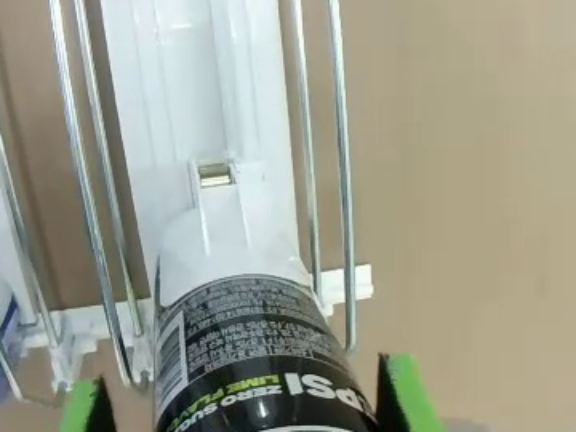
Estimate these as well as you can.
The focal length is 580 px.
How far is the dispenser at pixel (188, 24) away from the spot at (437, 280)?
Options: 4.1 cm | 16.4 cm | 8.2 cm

16.4 cm

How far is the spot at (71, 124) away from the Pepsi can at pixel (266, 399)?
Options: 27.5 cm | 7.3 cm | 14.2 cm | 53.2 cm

14.2 cm

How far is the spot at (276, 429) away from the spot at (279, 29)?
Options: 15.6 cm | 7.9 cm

15.6 cm

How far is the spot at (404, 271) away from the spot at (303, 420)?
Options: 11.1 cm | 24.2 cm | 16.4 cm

16.4 cm

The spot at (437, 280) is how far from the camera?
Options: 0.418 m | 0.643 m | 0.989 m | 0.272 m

0.272 m

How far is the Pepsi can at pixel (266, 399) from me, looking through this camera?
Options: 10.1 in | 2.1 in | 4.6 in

4.6 in

